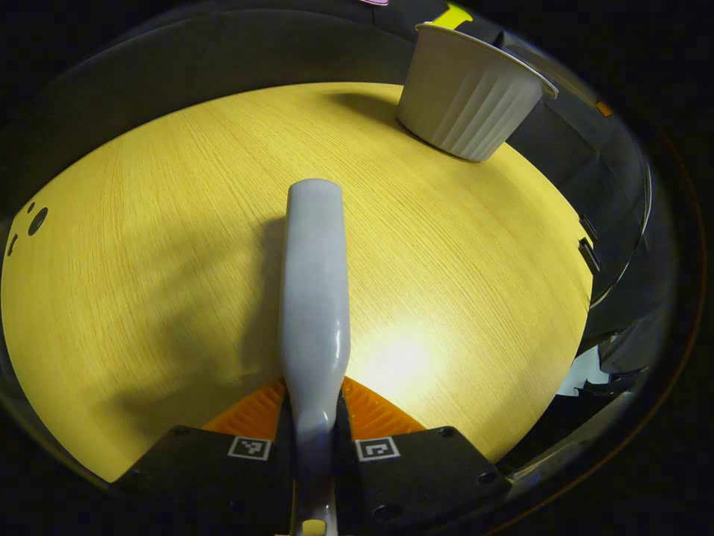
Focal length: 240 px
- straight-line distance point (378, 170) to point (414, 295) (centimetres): 15.5
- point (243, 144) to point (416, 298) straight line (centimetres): 24.9
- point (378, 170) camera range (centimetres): 24.0
